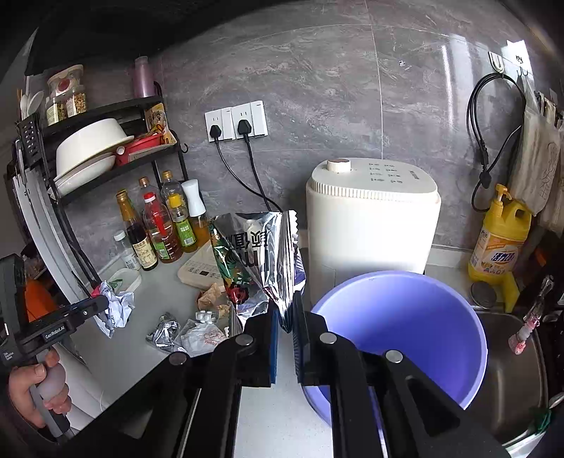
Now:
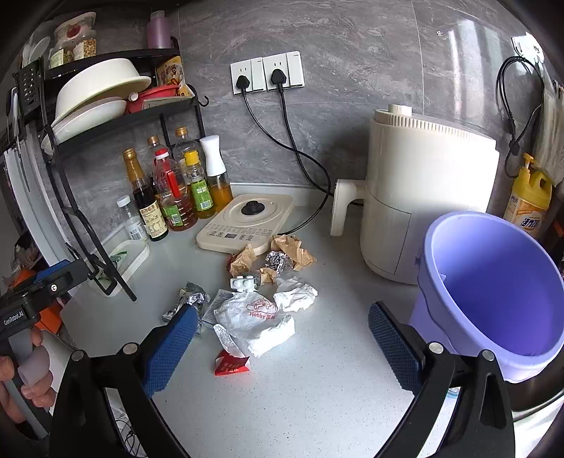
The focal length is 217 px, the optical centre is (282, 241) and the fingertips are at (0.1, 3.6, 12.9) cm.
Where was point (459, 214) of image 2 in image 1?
[373, 276]
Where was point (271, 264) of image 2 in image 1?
[230, 301]
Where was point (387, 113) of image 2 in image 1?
[315, 177]
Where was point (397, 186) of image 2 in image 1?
[323, 247]
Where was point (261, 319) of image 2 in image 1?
[213, 345]
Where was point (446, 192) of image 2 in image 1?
[371, 252]
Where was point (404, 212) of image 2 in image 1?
[331, 268]
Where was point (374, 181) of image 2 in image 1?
[309, 237]
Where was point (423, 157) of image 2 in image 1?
[342, 222]
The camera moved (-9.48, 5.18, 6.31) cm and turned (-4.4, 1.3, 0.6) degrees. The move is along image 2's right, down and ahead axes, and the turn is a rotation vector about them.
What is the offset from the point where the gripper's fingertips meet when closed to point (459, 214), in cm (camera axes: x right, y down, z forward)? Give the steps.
Same point in image 1: (373, 276)
Lens distortion: too large to triangulate
Estimated depth ≈ 17.8 cm
Right of the camera ≈ 19.6 cm
Down from the camera ≈ -3.0 cm
Offset = (right, down, depth) − fingertips = (19.6, -3.0, 17.8) − (0.1, 3.6, 12.9) = (19.5, -6.6, 4.9) cm
Would closing now pinch that exact spot? no
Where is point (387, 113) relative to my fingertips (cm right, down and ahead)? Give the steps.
Same point in image 1: (315, 177)
Lens distortion: too large to triangulate
Estimated depth ≈ 21.6 cm
Right of the camera ≈ 13.4 cm
Down from the camera ≈ -16.3 cm
Offset = (right, down, depth) − fingertips = (13.4, -16.3, 21.6) − (0.1, 3.6, 12.9) = (13.3, -19.9, 8.7) cm
Would closing now pinch that exact spot? no
